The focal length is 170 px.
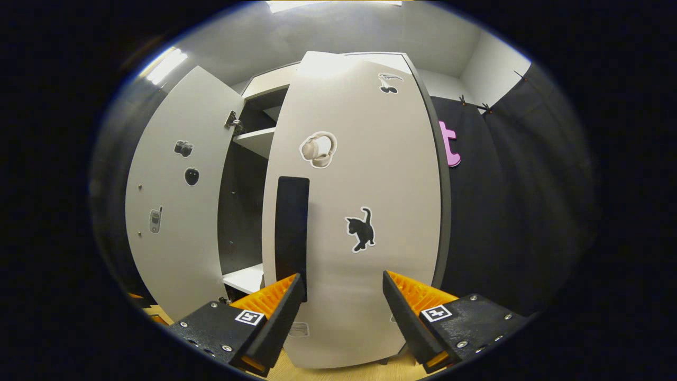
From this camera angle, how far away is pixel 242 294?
1.307ft

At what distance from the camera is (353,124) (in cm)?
25.3

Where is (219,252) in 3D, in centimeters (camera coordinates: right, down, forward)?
(-33.6, 18.5, 36.0)

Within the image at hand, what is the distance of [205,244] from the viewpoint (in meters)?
0.312

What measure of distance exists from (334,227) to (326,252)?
0.141 ft

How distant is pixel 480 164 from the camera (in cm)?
64.7

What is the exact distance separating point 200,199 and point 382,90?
0.486 m

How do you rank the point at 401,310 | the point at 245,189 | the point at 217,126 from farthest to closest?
the point at 245,189
the point at 217,126
the point at 401,310

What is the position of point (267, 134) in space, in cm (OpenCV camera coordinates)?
(-19.0, -17.9, 39.1)

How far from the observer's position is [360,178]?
23.9 cm

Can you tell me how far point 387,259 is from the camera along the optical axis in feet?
0.710

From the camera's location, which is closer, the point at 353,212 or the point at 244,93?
the point at 353,212

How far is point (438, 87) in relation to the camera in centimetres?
121.2

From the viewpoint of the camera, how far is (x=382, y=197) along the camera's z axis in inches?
9.11

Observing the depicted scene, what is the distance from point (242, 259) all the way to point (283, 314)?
49.5 cm

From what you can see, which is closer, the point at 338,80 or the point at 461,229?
the point at 338,80

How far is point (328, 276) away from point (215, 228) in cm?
34.8

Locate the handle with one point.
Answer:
(291, 233)
